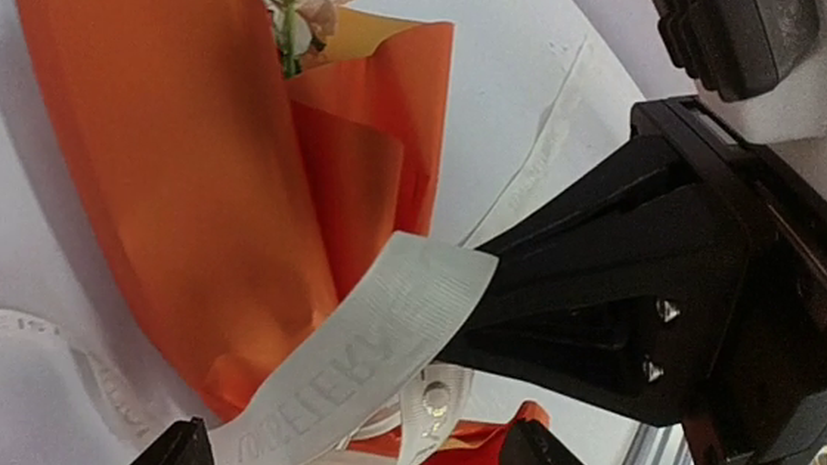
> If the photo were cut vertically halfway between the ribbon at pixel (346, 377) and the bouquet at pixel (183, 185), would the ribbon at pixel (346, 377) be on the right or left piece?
right
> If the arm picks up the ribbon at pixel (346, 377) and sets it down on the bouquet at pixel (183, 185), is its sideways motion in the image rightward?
no
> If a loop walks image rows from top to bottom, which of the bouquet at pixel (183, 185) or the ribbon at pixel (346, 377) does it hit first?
the bouquet
